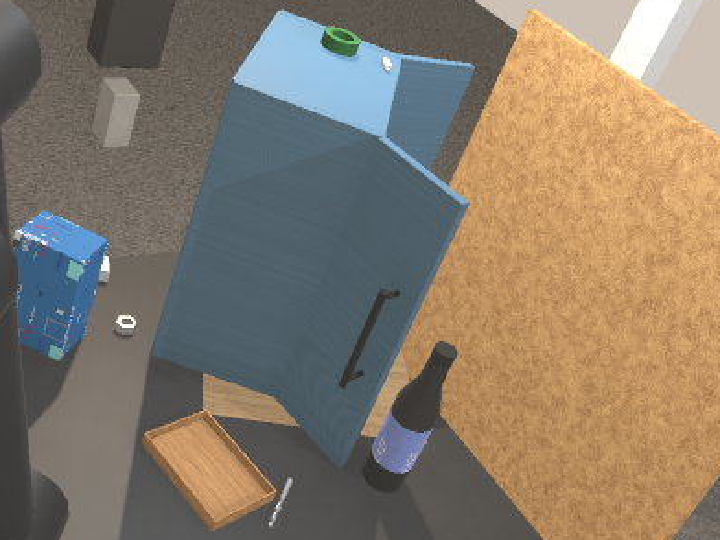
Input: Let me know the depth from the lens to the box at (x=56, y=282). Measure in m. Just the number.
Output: 1.18
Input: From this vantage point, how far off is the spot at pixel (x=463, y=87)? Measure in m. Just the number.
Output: 1.44
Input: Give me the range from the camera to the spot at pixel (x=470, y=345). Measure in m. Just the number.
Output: 1.85
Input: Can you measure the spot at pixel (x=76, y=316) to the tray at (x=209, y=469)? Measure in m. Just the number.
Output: 0.27
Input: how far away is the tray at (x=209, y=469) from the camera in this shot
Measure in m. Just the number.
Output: 1.18
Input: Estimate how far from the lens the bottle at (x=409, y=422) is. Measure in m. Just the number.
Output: 1.19
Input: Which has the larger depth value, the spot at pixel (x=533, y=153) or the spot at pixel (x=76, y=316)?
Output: spot at pixel (x=533, y=153)
